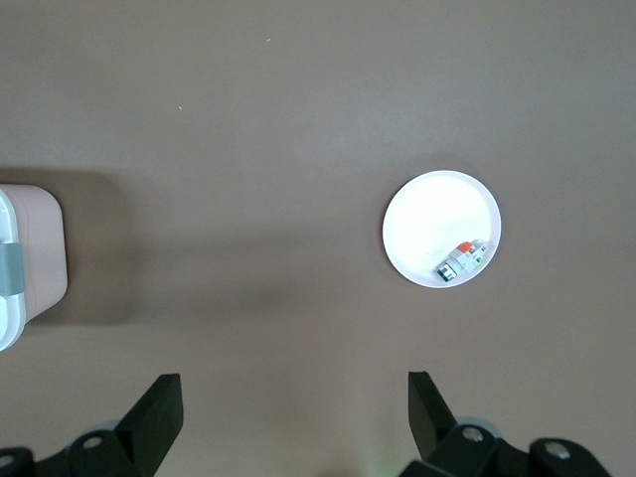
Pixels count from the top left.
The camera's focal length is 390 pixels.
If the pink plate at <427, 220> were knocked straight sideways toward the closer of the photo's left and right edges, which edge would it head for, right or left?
right
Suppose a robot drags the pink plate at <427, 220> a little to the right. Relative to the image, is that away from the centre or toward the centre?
away from the centre
